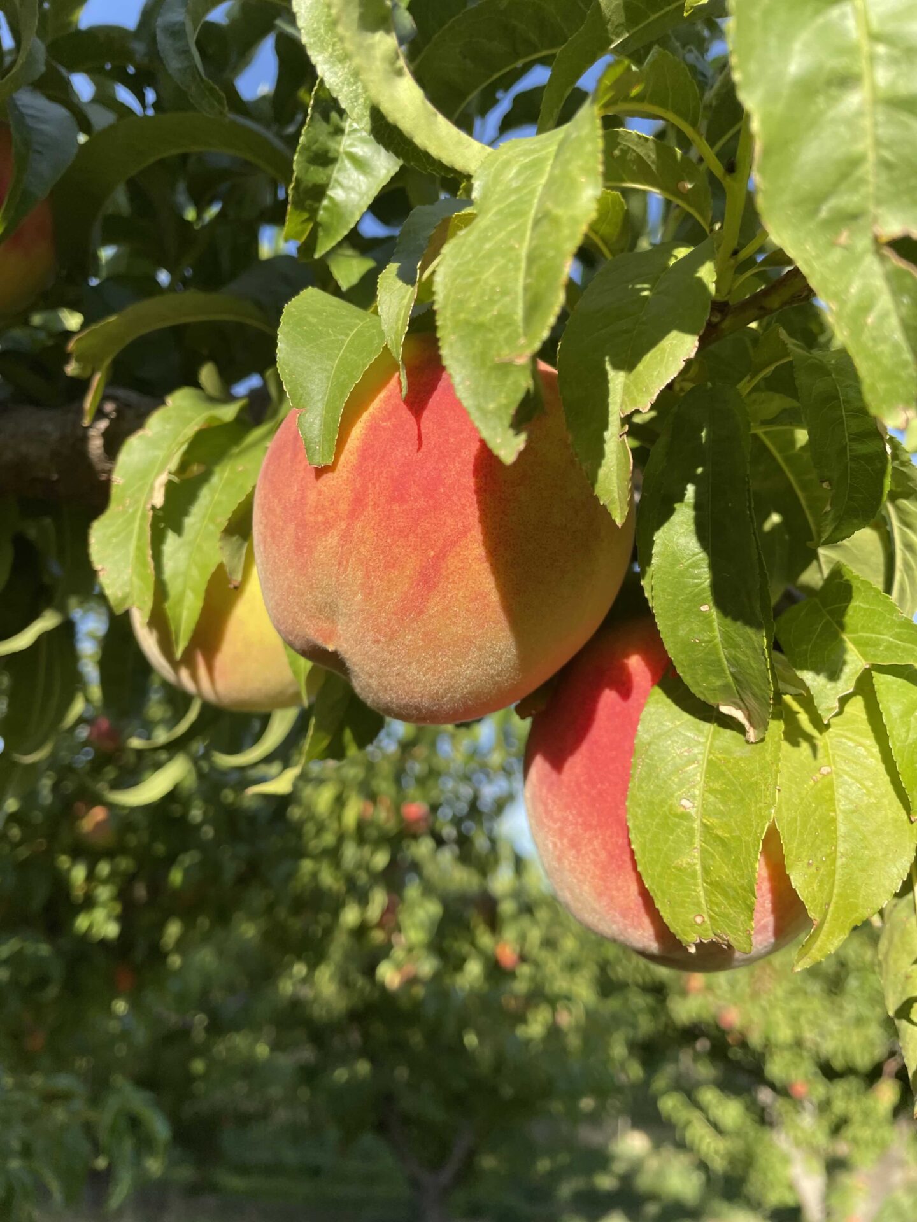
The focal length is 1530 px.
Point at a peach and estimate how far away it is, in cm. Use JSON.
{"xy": [434, 549], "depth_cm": 31.5}
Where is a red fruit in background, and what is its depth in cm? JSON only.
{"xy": [599, 807], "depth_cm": 35.0}
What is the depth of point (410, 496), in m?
0.315
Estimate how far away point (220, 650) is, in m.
0.413
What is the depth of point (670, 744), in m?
0.312
